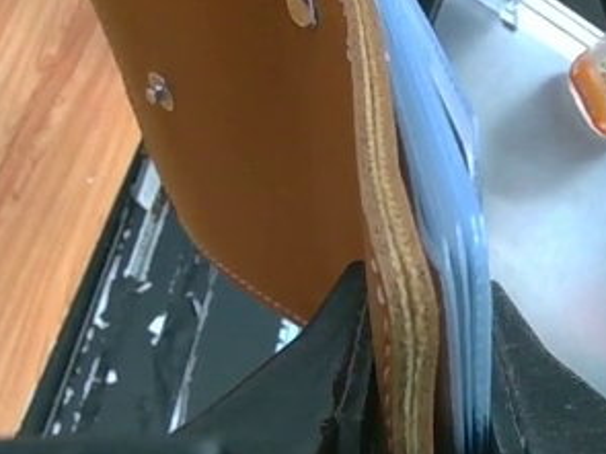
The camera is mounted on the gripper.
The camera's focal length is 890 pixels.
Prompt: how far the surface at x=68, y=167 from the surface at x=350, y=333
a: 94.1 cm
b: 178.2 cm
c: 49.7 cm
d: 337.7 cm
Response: c: 49.7 cm

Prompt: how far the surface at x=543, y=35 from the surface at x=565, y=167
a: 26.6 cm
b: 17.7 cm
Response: b: 17.7 cm

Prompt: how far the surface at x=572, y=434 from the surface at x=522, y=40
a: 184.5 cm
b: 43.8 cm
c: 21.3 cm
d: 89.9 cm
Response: d: 89.9 cm

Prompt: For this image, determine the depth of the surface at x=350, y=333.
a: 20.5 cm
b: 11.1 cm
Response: b: 11.1 cm

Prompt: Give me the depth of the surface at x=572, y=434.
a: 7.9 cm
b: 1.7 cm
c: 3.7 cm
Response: a: 7.9 cm

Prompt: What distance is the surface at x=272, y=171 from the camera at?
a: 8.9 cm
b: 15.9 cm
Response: b: 15.9 cm

